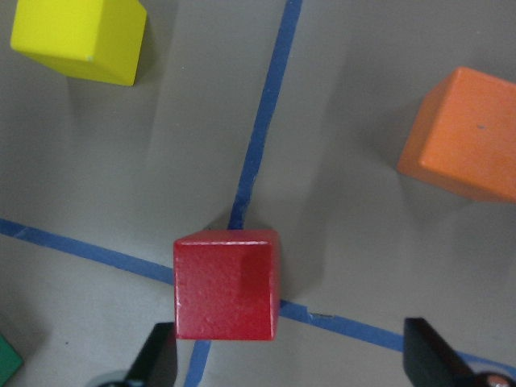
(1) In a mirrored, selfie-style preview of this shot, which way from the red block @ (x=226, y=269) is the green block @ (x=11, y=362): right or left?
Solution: right
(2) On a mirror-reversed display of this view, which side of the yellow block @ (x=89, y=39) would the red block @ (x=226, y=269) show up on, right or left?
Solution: left
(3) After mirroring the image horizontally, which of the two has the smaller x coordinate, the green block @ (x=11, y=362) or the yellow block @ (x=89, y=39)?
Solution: the yellow block
